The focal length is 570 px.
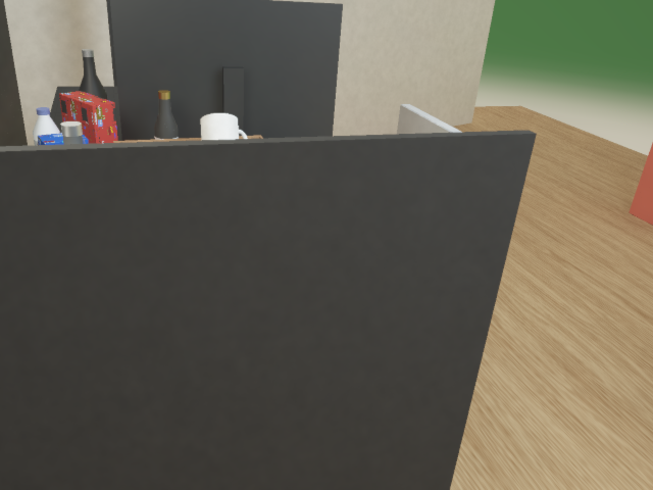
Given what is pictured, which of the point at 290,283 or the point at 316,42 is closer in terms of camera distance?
the point at 290,283

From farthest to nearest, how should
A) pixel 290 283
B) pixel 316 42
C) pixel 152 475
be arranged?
pixel 316 42 → pixel 152 475 → pixel 290 283

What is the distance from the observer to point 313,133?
171.7 centimetres

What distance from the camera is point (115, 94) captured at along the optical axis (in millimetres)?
2357

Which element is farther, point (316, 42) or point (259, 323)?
point (316, 42)

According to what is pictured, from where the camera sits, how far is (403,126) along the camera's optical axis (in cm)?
255.0

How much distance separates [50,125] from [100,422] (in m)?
0.848

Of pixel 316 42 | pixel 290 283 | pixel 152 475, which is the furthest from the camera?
pixel 316 42

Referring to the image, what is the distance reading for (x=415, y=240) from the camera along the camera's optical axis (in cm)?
92.0

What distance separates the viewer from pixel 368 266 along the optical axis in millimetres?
912

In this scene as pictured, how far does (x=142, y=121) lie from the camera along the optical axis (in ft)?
5.119

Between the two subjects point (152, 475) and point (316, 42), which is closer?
point (152, 475)

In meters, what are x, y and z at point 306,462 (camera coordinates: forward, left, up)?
(1.069, 0.037, -0.405)

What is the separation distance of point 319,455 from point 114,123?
953 millimetres

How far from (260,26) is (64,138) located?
2.604ft

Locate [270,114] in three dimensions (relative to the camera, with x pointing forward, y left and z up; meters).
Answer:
(1.654, 0.160, 0.375)

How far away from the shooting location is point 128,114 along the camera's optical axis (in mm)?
1541

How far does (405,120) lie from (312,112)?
93.9 cm

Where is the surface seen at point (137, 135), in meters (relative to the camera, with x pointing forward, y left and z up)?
(1.572, 0.521, 0.302)

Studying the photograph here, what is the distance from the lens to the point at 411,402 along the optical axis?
1.091 meters

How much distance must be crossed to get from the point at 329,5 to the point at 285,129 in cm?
35.8

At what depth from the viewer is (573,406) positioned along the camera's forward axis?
2188mm

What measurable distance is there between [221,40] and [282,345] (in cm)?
95.0
